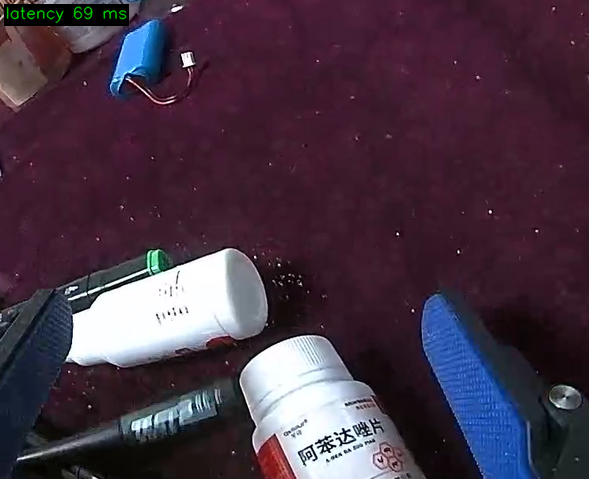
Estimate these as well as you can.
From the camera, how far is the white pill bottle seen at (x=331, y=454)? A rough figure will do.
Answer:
The white pill bottle seen at (x=331, y=454) is at a depth of 10 cm.
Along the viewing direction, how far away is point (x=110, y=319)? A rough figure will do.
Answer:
Point (x=110, y=319) lies at roughly 16 cm from the camera.
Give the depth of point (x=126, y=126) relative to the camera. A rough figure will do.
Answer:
Point (x=126, y=126) appears at a camera distance of 28 cm.
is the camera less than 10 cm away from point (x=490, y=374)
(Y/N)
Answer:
Y.
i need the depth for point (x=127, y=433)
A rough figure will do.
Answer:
Point (x=127, y=433) is at a depth of 14 cm.
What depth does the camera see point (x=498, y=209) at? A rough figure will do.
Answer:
Point (x=498, y=209) is at a depth of 15 cm.
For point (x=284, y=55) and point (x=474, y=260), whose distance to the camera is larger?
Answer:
Looking at point (x=284, y=55) and point (x=474, y=260), the one further back is point (x=284, y=55).
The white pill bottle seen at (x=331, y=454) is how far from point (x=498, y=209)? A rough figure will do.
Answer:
Going straight from point (x=498, y=209) to the white pill bottle seen at (x=331, y=454) covers 9 cm.
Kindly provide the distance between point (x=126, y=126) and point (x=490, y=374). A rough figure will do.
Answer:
The distance of point (x=126, y=126) from point (x=490, y=374) is about 26 cm.
